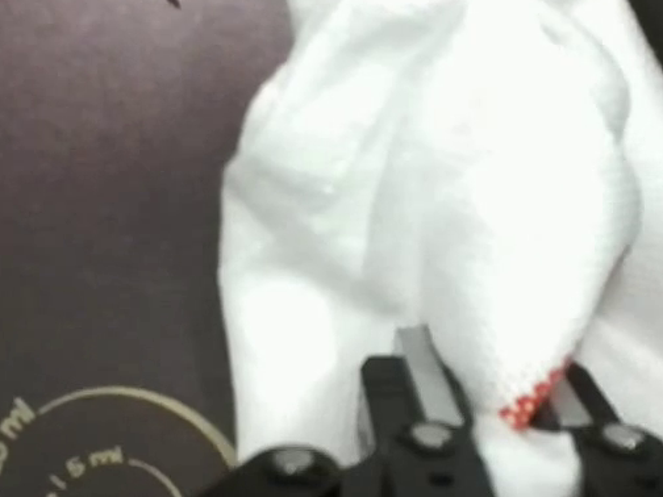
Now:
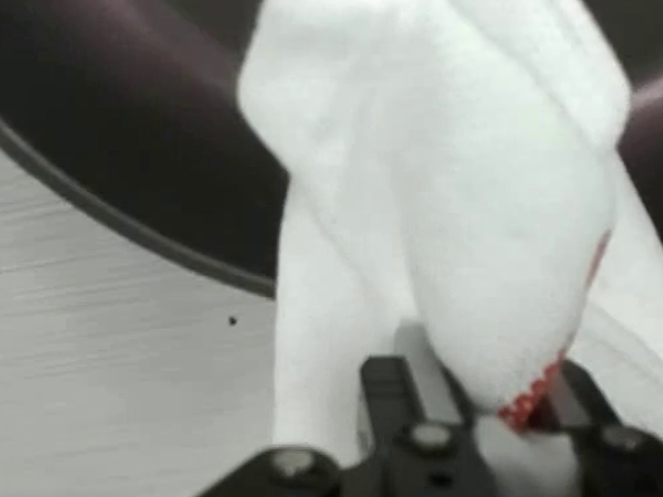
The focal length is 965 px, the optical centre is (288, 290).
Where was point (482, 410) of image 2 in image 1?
moved
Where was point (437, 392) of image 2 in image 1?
moved
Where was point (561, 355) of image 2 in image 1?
moved
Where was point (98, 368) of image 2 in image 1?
out of view
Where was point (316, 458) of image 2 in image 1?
on the gripper
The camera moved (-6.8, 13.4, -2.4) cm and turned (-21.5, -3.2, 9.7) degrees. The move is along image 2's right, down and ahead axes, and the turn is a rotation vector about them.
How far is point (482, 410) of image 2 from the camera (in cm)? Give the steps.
Match in image 1: it moved, so can't triangulate
Depth ≈ 14.7 cm
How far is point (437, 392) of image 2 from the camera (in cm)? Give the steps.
Match in image 1: it moved, so can't triangulate
Depth ≈ 14.6 cm
